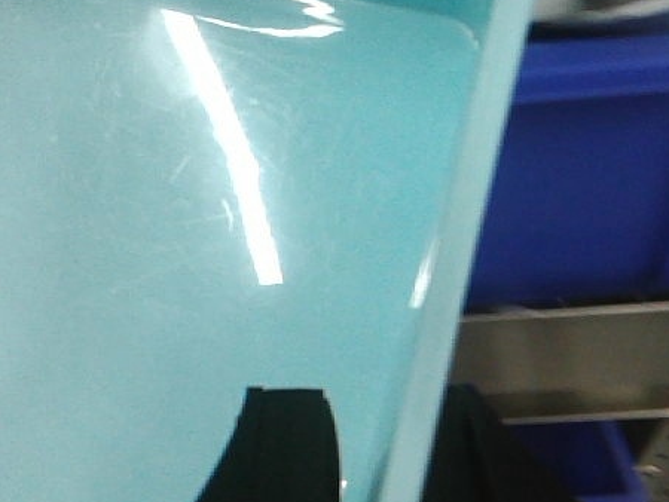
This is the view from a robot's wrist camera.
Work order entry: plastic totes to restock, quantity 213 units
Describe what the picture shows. A close-up of a shiny light-teal surface with a raised rim, with dark gripper fingers at the bottom and blurry blue bins and metal shelving on the right.
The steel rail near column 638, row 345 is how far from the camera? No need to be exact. The depth is 44 cm.
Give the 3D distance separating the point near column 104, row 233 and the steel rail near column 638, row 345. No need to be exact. Roughly 35 cm.
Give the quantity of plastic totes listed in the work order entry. The listed quantity is 213 units.
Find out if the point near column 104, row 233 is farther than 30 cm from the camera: no
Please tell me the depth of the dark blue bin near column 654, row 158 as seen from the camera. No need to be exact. Its depth is about 35 cm.
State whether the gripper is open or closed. The gripper is open, with its fingers on either side of the teal rim.
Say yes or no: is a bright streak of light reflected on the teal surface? Yes, a bright white streak is reflected on it.
